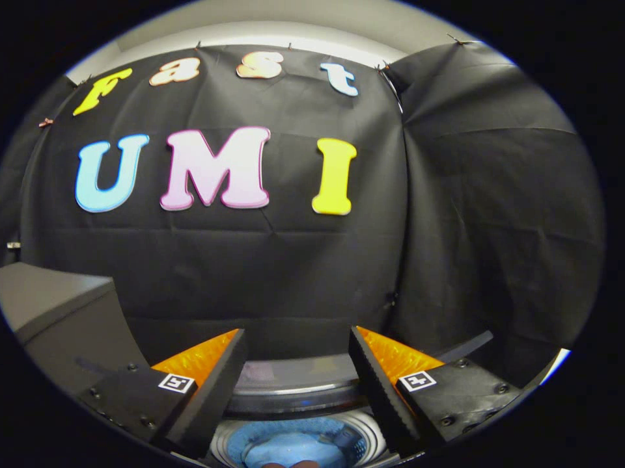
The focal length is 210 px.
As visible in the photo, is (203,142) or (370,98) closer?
(203,142)

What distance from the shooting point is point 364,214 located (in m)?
0.605

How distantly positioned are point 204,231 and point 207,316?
267 mm

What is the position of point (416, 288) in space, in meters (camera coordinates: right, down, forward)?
(0.357, 0.211, 0.625)

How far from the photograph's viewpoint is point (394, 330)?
2.169ft

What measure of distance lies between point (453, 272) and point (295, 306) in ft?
1.641

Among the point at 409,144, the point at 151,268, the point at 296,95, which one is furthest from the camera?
the point at 409,144

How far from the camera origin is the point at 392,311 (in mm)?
668

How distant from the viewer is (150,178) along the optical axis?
1.385ft

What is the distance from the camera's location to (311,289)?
0.562 metres

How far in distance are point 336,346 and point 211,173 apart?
0.706m

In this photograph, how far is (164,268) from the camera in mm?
441

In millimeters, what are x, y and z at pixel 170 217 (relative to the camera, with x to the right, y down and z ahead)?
(-362, -51, 447)

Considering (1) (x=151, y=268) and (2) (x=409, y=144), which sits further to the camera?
(2) (x=409, y=144)

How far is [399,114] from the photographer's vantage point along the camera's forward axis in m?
0.648

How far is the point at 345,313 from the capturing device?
0.595 metres

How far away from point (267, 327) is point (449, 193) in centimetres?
72.6
